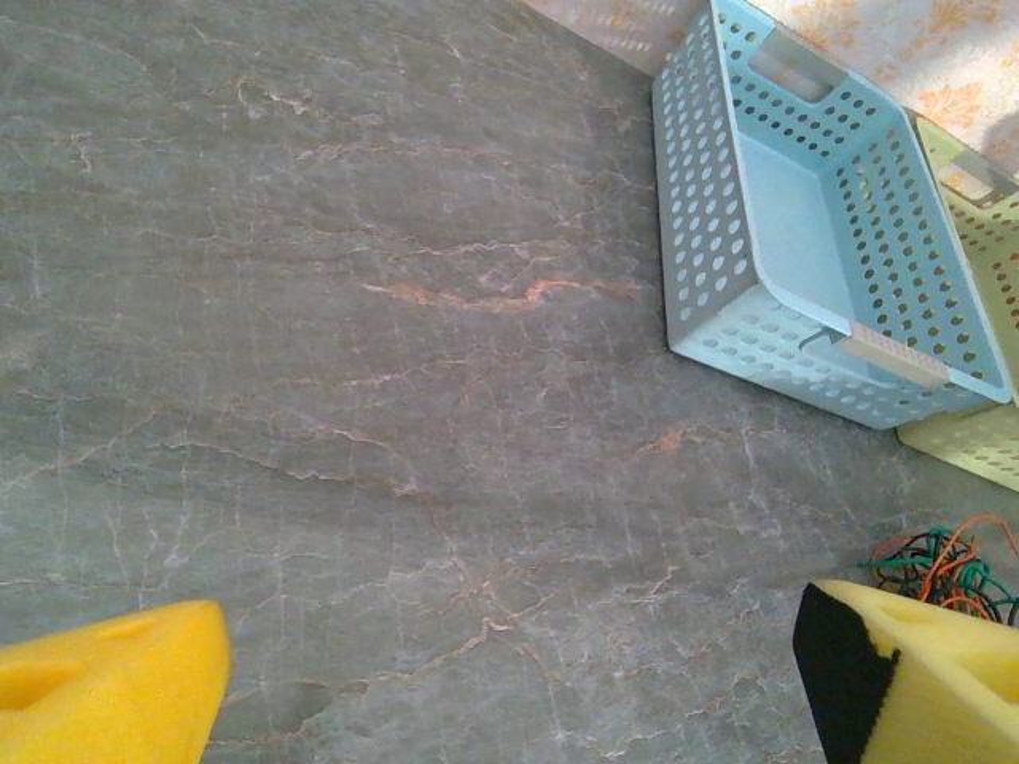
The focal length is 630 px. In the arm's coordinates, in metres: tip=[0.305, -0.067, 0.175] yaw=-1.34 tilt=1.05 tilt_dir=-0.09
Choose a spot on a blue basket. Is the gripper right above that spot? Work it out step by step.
Blue basket: at (709, 223)
Going straight down, the gripper lands at: (295, 685)
Error right in the image ≈ 0.177 m
Error up in the image ≈ 0.237 m
Image right, in the arm's axes = (cos(yaw), sin(yaw)) = (cos(-1.34), sin(-1.34)) = (0.229, -0.973)
Image up, in the arm's axes = (-sin(yaw), cos(yaw)) = (0.973, 0.229)
Move = error right * image right + error up * image up = 0.177 * (0.229, -0.973) + 0.237 * (0.973, 0.229) = (0.271, -0.118) m
Target = tip + move = (0.305, -0.067) + (0.271, -0.118) = (0.576, -0.185) m
Length of the move = sqrt(0.271^2 + (-0.118)^2) = 0.296 m
Lined up (within 0.02 m)? 0.296 >= 0.02, so no
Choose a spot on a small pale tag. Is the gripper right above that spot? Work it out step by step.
Small pale tag: at (895, 354)
Going straight down, the gripper lands at: (295, 685)
Error right in the image ≈ 0.267 m
Error up in the image ≈ 0.160 m
Image right, in the arm's axes = (cos(yaw), sin(yaw)) = (cos(-1.34), sin(-1.34)) = (0.229, -0.973)
Image up, in the arm's axes = (-sin(yaw), cos(yaw)) = (0.973, 0.229)
Move = error right * image right + error up * image up = 0.267 * (0.229, -0.973) + 0.160 * (0.973, 0.229) = (0.217, -0.223) m
Target = tip + move = (0.305, -0.067) + (0.217, -0.223) = (0.522, -0.290) m
Length of the move = sqrt(0.217^2 + (-0.223)^2) = 0.311 m
Lined up (within 0.02 m)? 0.311 >= 0.02, so no
